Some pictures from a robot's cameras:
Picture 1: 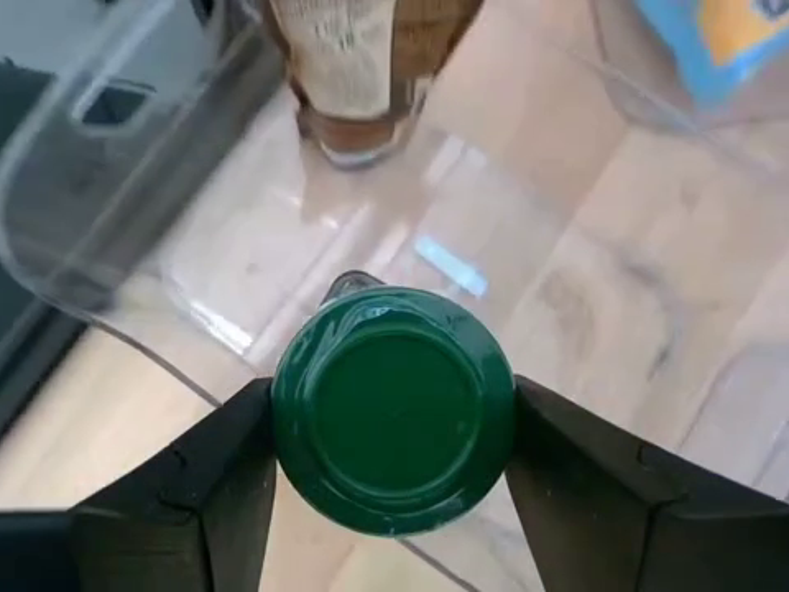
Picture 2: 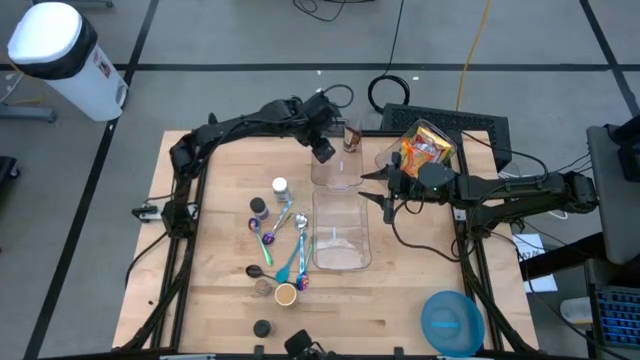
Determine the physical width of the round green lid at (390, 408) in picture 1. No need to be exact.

About 41 millimetres

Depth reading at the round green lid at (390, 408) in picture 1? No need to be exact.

About 85 millimetres

